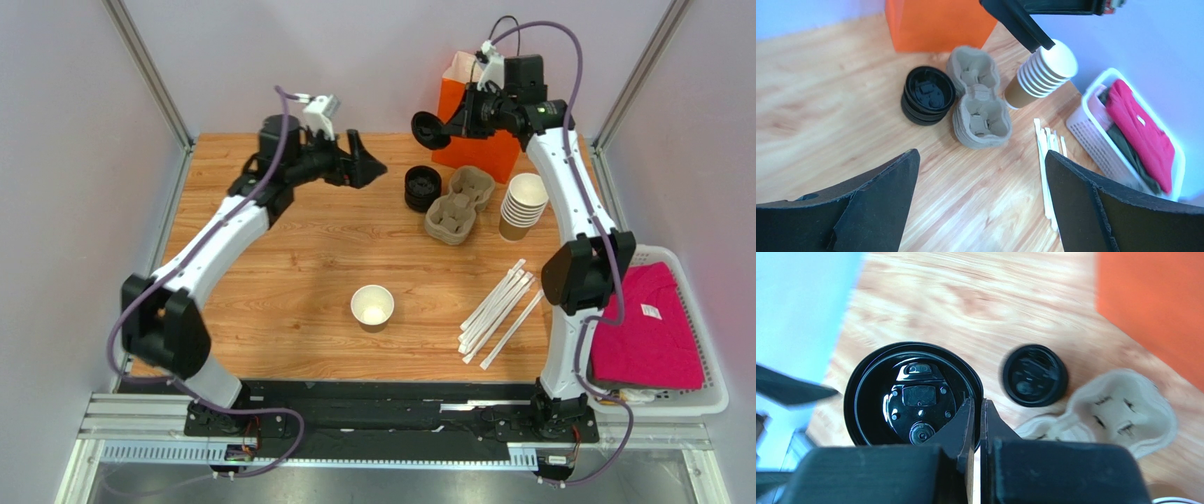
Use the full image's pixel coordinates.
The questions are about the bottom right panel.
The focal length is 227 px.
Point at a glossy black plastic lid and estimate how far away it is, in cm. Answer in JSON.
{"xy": [914, 393], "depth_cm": 15.5}
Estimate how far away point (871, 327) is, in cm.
62.6
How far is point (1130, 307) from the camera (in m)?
0.265
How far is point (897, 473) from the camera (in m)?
0.032
